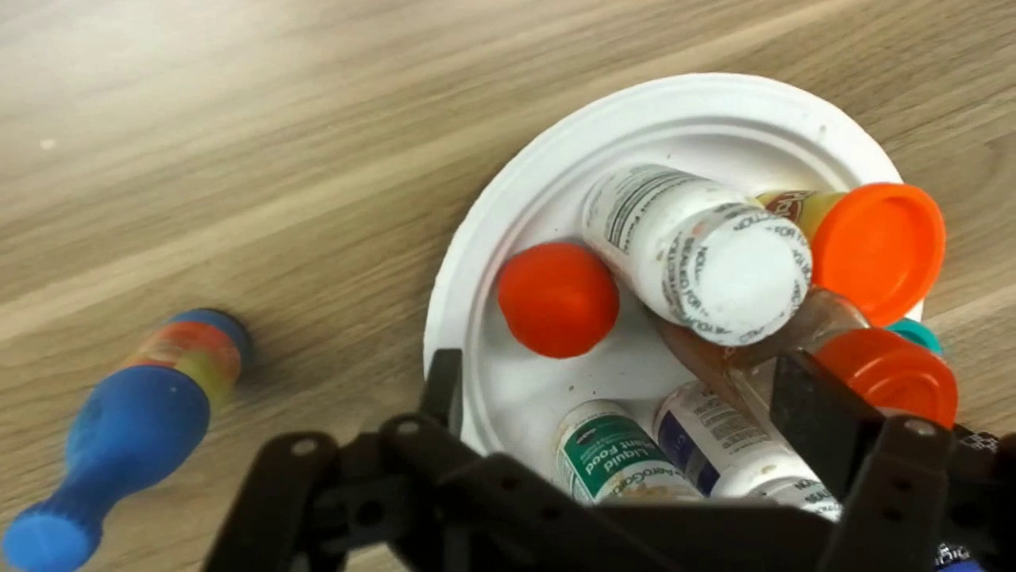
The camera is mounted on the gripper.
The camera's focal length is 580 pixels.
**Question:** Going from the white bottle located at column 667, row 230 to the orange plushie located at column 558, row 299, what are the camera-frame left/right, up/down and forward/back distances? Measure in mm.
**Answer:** Left by 29 mm, then down by 20 mm, then forward by 31 mm.

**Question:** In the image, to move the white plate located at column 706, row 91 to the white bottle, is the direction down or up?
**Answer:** Down.

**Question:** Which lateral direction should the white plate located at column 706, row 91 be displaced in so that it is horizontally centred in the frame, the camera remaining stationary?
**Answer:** Left.

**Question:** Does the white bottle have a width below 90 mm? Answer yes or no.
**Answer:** Yes.

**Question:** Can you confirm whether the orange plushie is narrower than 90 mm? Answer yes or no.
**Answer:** Yes.

